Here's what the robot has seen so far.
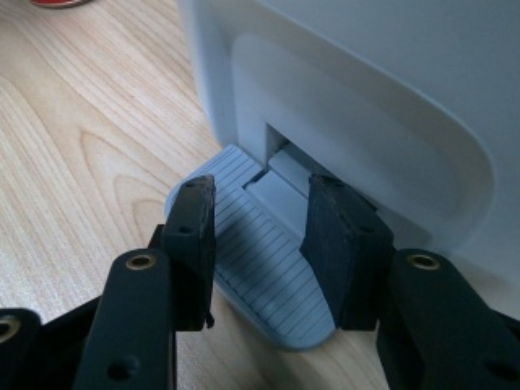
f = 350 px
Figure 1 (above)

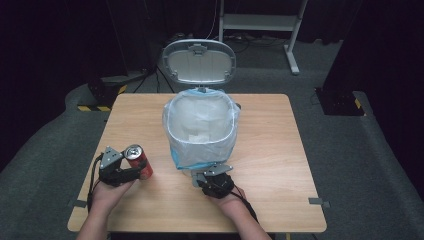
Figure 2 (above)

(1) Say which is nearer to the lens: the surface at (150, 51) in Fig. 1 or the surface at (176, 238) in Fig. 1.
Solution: surface at (176, 238) in Fig. 1
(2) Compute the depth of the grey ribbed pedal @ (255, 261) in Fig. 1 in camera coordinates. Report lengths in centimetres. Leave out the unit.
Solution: 10.3
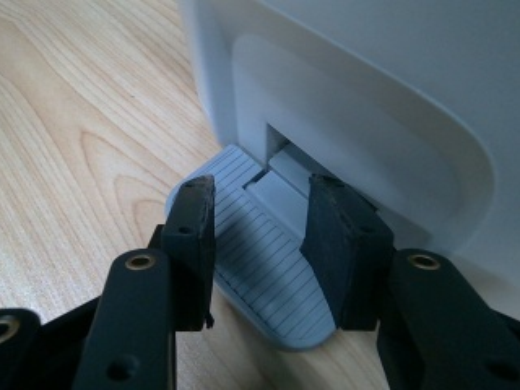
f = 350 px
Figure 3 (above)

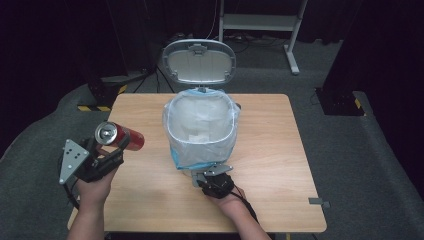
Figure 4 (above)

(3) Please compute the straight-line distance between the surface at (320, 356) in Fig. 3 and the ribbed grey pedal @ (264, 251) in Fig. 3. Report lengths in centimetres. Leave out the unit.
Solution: 3.5
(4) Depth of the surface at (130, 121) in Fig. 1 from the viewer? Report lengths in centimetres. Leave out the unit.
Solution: 15.8
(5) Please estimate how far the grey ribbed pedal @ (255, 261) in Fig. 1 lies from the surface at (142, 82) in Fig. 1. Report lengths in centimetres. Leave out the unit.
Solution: 11.7
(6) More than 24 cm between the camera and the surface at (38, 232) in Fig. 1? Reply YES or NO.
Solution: NO.
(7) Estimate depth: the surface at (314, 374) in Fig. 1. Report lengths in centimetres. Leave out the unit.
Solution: 10.7
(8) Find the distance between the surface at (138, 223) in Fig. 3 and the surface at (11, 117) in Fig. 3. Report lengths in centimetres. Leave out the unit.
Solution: 9.1
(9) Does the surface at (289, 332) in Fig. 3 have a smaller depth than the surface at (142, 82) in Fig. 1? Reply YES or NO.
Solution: YES.
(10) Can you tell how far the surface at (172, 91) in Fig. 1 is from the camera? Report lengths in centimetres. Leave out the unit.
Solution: 16.8
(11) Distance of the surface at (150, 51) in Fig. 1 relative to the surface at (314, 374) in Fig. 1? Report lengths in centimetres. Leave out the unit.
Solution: 16.9
